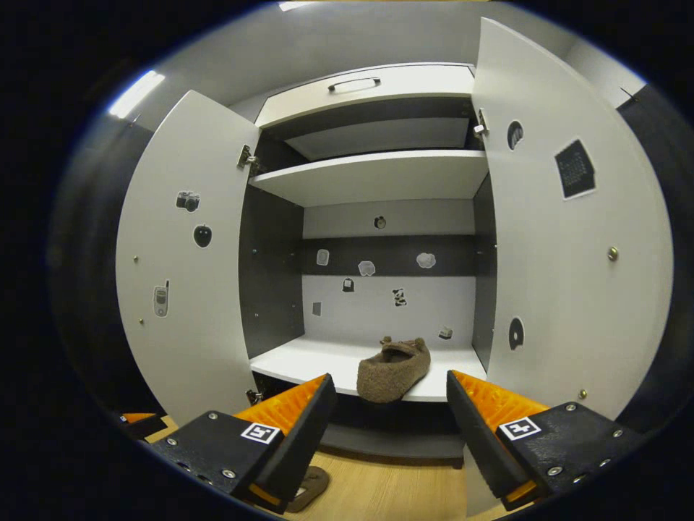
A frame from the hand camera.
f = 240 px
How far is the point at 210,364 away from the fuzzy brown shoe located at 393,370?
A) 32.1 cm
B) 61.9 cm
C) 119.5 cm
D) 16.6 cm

A

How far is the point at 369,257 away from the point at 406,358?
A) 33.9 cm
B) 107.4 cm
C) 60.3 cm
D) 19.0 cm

A

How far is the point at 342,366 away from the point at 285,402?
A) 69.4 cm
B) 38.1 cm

B

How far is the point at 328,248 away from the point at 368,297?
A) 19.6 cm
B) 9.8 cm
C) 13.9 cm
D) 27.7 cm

A

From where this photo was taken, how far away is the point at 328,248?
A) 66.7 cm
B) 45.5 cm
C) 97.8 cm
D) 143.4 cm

A

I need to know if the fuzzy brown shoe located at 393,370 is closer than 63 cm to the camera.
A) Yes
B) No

A

